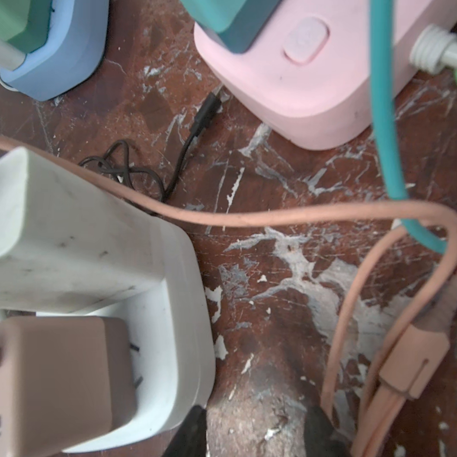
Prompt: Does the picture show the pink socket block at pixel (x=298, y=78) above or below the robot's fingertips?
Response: above

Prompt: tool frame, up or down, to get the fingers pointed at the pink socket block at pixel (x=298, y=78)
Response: up

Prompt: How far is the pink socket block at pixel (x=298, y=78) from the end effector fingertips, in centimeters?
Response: 11.3cm

